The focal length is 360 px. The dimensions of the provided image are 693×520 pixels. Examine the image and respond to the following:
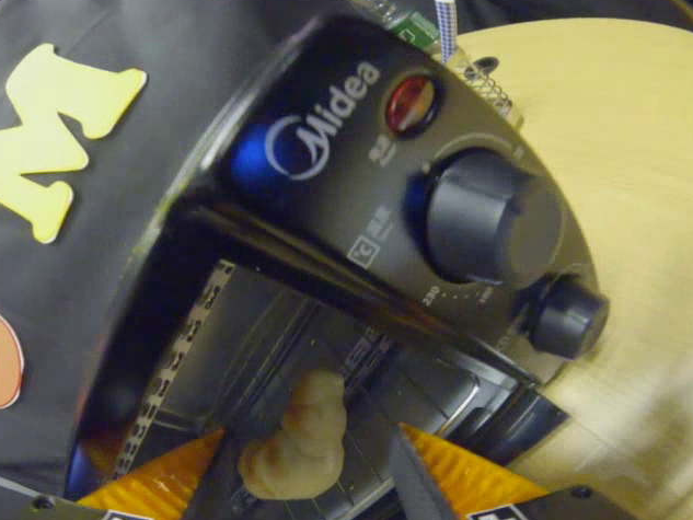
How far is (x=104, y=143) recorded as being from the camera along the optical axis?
43.1 cm

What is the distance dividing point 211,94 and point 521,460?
0.61m

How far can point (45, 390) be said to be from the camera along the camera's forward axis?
444 mm

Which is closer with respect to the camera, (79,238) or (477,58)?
(477,58)

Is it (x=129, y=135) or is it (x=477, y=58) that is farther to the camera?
(x=129, y=135)

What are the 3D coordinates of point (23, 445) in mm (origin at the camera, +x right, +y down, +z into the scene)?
(-662, 417, 387)

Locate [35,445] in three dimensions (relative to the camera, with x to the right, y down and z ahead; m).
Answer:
(-0.633, 0.416, 0.405)

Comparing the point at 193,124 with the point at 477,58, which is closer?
the point at 477,58

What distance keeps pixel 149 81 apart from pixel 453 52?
18.02 inches

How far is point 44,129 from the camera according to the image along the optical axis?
14.89 inches

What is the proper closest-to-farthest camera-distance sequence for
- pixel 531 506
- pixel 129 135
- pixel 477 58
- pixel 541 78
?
pixel 531 506 < pixel 541 78 < pixel 477 58 < pixel 129 135

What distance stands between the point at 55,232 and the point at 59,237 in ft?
0.04

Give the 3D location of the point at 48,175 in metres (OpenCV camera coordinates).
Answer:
(-0.471, -0.178, 0.404)

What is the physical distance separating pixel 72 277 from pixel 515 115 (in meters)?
0.65

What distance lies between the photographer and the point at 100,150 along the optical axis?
0.43m

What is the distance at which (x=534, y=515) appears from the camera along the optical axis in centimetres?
5.9

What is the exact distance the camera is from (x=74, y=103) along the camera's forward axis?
0.39 m

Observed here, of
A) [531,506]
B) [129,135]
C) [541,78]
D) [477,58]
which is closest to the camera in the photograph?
[531,506]

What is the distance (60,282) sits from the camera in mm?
445

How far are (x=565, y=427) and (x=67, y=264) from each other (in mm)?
657

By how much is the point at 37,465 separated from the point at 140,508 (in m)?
0.80

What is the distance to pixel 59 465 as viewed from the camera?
42.7 centimetres

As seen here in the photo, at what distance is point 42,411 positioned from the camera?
16.97 inches
